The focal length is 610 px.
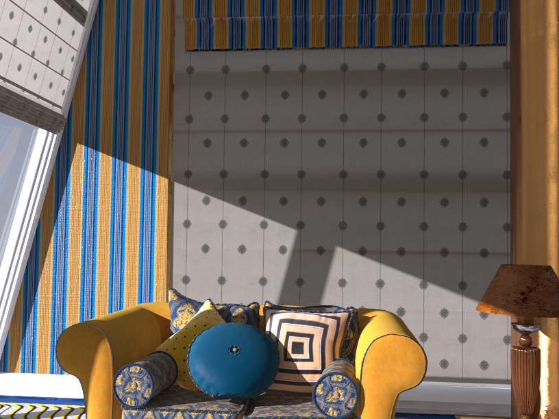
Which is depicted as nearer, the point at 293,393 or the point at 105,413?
the point at 105,413

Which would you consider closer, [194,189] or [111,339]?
[111,339]

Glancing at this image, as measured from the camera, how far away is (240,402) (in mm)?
3110

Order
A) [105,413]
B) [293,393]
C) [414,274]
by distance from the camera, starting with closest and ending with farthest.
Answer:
[105,413] → [293,393] → [414,274]

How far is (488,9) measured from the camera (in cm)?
491

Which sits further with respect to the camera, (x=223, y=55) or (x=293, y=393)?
(x=223, y=55)

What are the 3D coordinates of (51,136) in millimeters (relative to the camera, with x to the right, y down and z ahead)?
(-1956, -625, 5166)

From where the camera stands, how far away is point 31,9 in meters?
4.38

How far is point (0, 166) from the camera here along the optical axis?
27697 millimetres

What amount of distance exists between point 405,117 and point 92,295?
3.05 meters

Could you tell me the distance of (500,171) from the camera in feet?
16.4

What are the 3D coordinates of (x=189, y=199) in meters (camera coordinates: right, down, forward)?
(-0.77, -0.08, 5.18)

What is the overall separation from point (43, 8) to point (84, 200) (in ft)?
5.23

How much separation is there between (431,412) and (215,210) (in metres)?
2.33

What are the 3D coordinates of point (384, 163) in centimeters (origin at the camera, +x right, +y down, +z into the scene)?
(87, -38, 506)

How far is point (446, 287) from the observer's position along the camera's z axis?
4.97 m

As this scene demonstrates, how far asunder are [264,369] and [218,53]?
310cm

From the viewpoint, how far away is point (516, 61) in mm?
3426

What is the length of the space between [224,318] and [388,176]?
2170 millimetres

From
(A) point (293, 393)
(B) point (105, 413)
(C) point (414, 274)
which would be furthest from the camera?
(C) point (414, 274)

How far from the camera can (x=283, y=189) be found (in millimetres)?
5118

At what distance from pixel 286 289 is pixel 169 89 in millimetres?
1980

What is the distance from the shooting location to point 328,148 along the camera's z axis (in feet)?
16.8
